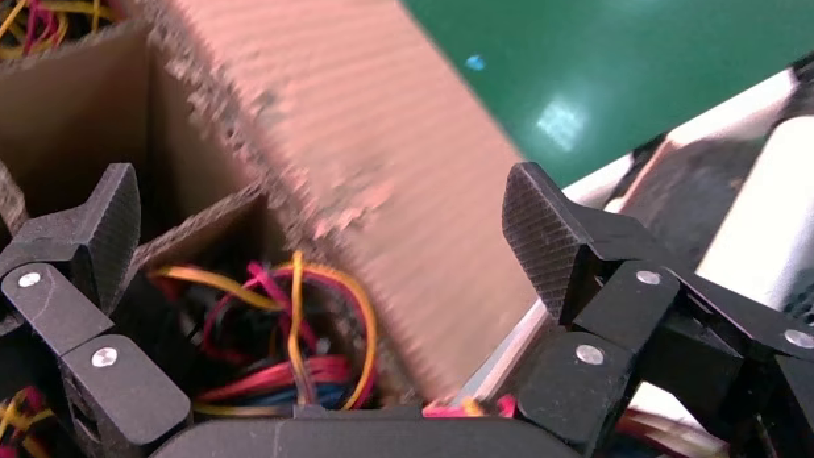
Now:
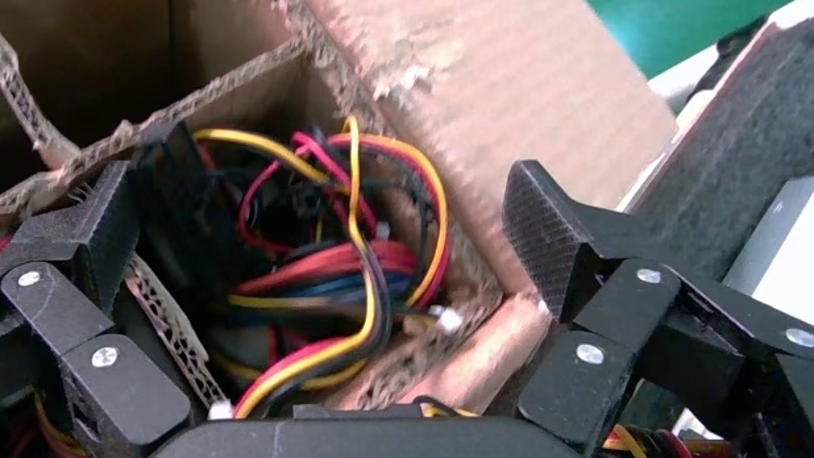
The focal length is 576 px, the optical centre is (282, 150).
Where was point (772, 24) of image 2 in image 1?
[669, 142]
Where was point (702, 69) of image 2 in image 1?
[617, 177]
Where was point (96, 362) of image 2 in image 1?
on the gripper
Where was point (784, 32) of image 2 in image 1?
[676, 151]
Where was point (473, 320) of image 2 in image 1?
hidden
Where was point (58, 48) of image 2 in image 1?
[49, 170]
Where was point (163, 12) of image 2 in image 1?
[143, 137]
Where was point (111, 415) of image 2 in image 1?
on the gripper
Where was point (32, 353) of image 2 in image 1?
on the gripper
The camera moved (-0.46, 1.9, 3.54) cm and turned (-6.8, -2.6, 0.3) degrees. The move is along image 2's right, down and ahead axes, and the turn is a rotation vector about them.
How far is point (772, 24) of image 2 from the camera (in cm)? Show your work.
In image 1: (669, 142)
Lens distortion: small
With the camera's turn undone = (669, 142) rotated by (6.8, 2.6, -0.3) degrees = (712, 70)
Shift in x = 712 − 772 = -60 px
Pixels from centre = 712 − 282 = 430 px
Depth = (focal length × move right − pixels from centre × move ahead) ÷ shift = (576 × (-0.46) − 430 × 3.54) ÷ (-60) = (-264.96 − 1522.2) ÷ (-60) = -1787.16 ÷ (-60) = 29.8 cm
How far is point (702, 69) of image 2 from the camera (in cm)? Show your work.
In image 1: (617, 177)
Lens distortion: small
With the camera's turn undone = (617, 177) rotated by (6.8, 2.6, -0.3) degrees = (654, 106)
Shift in x = 654 − 702 = -48 px
Pixels from centre = 654 − 282 = 372 px
Depth = (focal length × move right − pixels from centre × move ahead) ÷ shift = (576 × (-0.46) − 372 × 3.54) ÷ (-48) = (-264.96 − 1316.88) ÷ (-48) = -1581.84 ÷ (-48) = 33.0 cm
